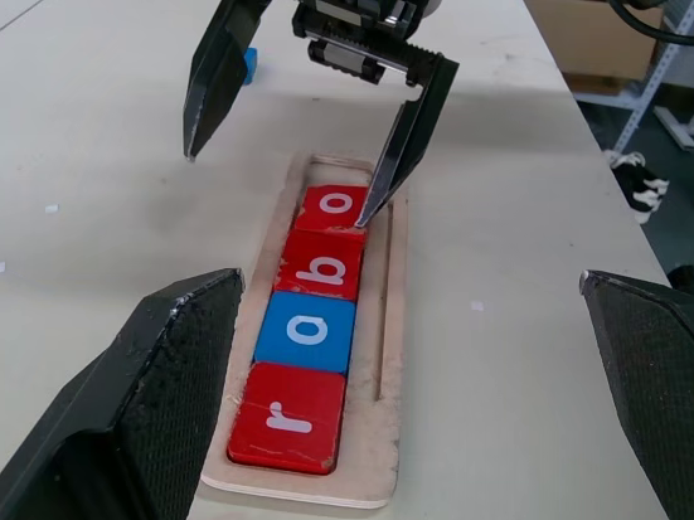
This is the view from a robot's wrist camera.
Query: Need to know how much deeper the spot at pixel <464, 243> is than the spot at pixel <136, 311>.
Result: 15.4 centimetres
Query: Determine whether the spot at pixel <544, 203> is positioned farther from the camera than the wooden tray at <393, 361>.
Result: yes
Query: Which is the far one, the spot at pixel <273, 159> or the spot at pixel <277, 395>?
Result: the spot at pixel <273, 159>
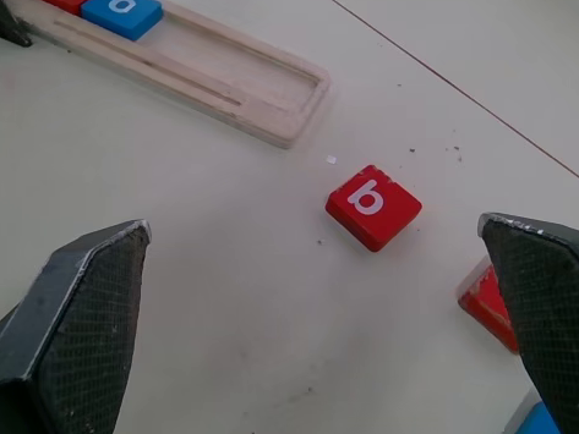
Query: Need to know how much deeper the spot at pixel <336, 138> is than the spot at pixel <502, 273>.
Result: 13.8 centimetres
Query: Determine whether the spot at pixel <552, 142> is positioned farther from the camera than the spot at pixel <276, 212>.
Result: yes
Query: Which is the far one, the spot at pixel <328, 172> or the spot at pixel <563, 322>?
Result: the spot at pixel <328, 172>
